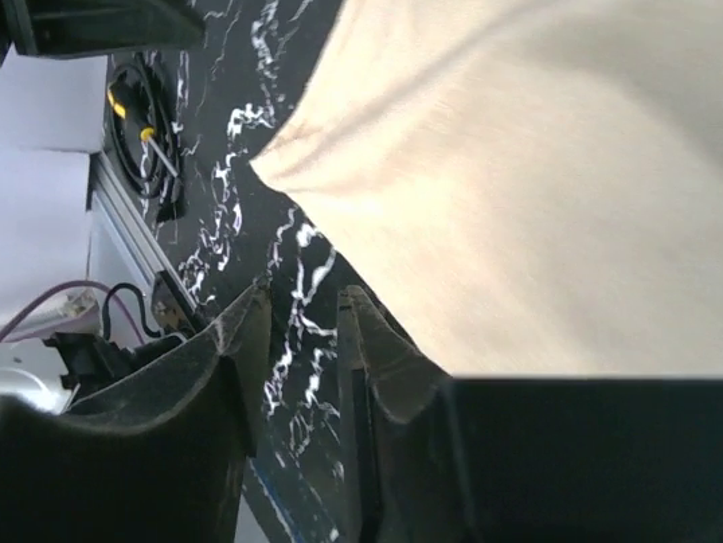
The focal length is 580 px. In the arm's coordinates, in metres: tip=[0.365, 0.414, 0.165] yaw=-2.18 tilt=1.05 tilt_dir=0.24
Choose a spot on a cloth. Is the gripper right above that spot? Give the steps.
Cloth: at (583, 147)
Going straight down, the gripper lands at: (587, 212)
Offset right in the image ≈ -0.003 m
Offset up in the image ≈ 0.026 m
Image right, in the arm's axes = (cos(yaw), sin(yaw)) = (cos(-2.18), sin(-2.18)) = (-0.572, -0.820)
Image up, in the arm's axes = (-sin(yaw), cos(yaw)) = (0.820, -0.572)
Move = offset right * image right + offset up * image up = -0.003 * (-0.572, -0.820) + 0.026 * (0.820, -0.572) = (0.023, -0.012) m
New position = tip + move = (0.365, 0.414) + (0.023, -0.012) = (0.388, 0.402) m
Length of the move = sqrt(0.023^2 + (-0.012)^2) = 0.026 m
Lined up (within 0.02 m)? 0.026 >= 0.02, so no
